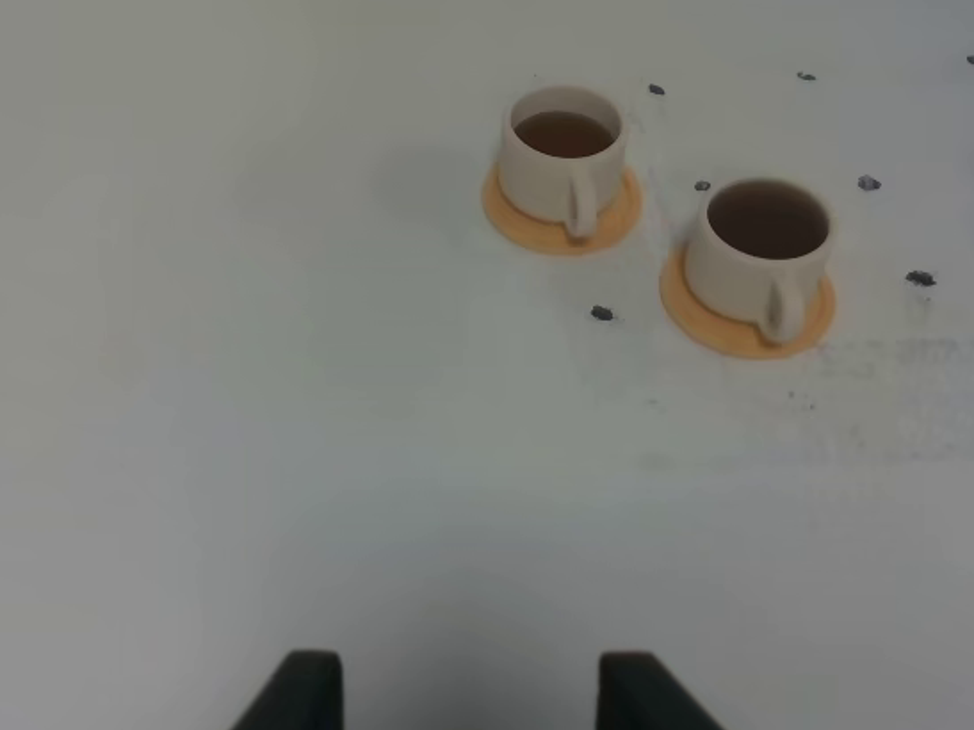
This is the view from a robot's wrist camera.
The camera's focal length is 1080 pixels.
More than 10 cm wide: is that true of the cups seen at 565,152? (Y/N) N
